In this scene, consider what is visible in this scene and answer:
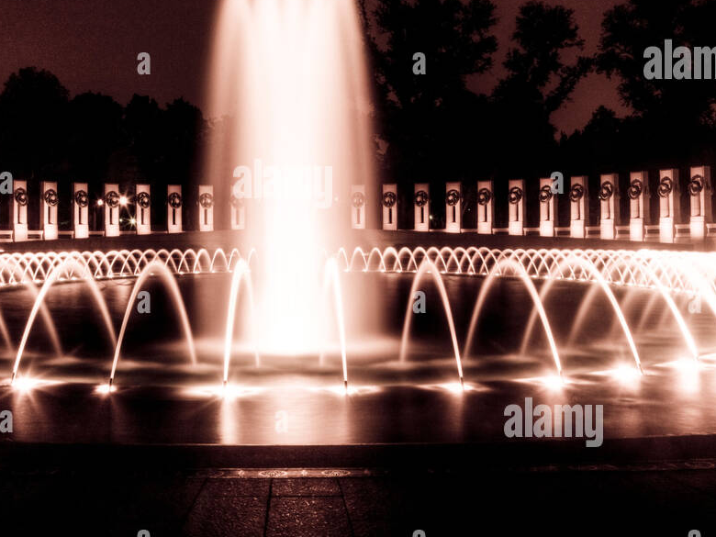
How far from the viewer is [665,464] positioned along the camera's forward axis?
7.09 metres

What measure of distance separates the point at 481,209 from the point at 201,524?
4002 cm

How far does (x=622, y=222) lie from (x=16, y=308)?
37.6m

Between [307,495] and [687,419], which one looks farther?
[687,419]

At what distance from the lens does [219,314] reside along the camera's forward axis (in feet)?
56.8

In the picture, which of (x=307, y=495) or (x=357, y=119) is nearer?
(x=307, y=495)

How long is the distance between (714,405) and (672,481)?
2.66m

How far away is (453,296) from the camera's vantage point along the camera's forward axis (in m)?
22.7

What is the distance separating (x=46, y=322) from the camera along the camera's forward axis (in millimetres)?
15893

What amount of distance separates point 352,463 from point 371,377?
3.64m

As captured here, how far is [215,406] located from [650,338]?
8.46m

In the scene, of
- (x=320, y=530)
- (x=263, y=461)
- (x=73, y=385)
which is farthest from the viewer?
(x=73, y=385)

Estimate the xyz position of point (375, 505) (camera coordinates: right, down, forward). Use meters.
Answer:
(0.12, 1.62, 5.91)

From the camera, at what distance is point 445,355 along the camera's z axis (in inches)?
480

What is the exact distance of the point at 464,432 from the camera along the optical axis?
7.63 m

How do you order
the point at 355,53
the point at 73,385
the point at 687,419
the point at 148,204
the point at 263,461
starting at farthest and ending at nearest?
the point at 148,204 → the point at 355,53 → the point at 73,385 → the point at 687,419 → the point at 263,461

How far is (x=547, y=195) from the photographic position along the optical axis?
42983 mm

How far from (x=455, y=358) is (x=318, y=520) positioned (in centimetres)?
653

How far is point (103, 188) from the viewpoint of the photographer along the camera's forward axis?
59.9 meters

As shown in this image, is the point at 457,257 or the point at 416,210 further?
the point at 416,210

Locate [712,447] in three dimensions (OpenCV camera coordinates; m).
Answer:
(2.92, 1.47, 7.34)

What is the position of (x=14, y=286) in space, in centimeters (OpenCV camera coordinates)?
(-1141, 63, 2714)

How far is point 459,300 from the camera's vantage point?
844 inches
